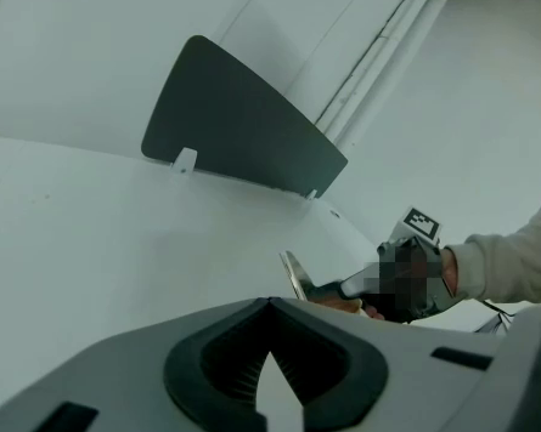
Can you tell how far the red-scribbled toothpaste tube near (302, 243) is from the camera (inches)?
not found
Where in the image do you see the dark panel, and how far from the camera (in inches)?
(236, 125), 15.2 in
